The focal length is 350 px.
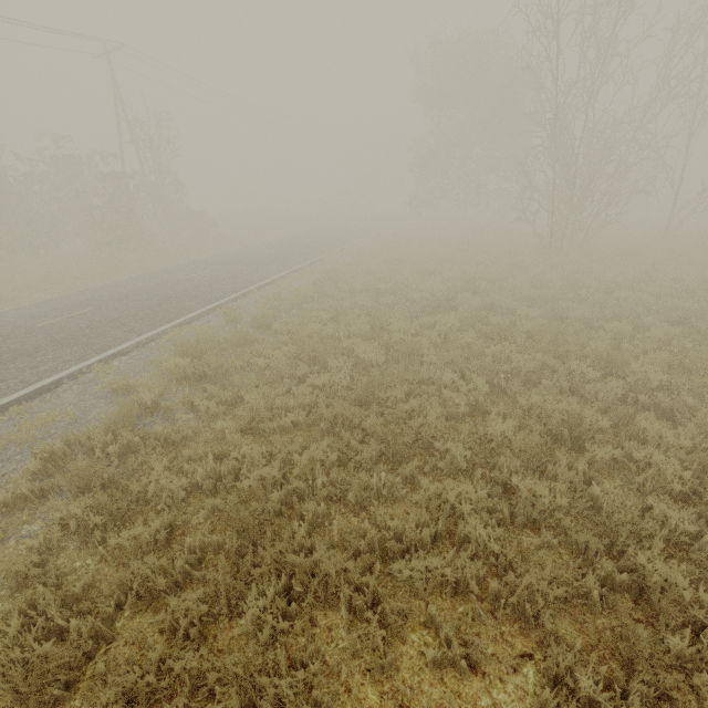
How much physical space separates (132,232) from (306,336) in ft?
61.2

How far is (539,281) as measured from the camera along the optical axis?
12492mm

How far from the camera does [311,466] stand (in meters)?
4.73

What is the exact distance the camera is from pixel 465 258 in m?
17.5

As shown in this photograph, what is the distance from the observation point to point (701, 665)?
2.88 metres

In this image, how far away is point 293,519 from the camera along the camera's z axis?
436cm

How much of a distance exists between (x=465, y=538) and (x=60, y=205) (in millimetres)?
29538

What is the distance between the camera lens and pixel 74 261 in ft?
65.5

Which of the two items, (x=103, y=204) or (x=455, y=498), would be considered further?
(x=103, y=204)

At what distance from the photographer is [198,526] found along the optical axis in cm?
446

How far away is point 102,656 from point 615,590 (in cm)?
494

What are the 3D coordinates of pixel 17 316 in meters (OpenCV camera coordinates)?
(-10.76, -1.18, 11.31)

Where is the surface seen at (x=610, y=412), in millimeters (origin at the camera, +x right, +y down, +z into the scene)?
(4278, 970, 5914)

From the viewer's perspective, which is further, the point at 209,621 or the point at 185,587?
the point at 185,587

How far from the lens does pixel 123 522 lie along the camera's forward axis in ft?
14.1

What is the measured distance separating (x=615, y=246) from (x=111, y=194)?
28590 millimetres

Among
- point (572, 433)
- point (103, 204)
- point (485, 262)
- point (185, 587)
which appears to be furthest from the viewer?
point (103, 204)

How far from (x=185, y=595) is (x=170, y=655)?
421 mm

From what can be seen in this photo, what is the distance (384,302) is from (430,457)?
7259 millimetres

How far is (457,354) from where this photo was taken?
23.7 feet

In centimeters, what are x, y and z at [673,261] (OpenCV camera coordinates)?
(1336, -387, 1482)

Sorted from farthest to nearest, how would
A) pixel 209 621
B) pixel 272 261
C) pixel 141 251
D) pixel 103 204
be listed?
pixel 141 251 > pixel 103 204 > pixel 272 261 > pixel 209 621

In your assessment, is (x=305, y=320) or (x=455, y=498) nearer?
(x=455, y=498)
